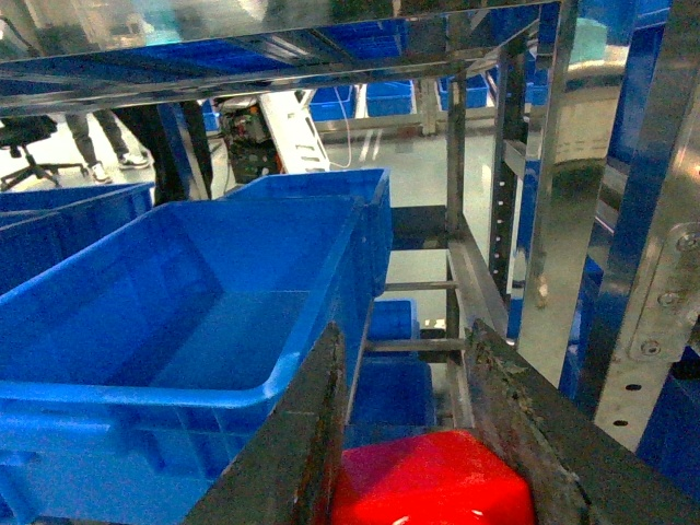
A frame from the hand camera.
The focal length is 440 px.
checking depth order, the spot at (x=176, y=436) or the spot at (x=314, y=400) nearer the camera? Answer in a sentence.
The spot at (x=314, y=400) sits closer.
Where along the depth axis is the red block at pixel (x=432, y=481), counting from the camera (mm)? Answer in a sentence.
The depth is 73 mm.
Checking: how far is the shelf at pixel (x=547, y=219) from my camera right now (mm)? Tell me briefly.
280 mm or so.
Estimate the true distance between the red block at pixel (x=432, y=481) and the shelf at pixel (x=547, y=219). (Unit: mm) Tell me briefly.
Estimated: 244 mm.
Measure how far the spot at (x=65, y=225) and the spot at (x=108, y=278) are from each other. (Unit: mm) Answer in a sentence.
They're about 419 mm apart.
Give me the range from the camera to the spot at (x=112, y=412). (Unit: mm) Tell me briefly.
Looks like 292 mm.
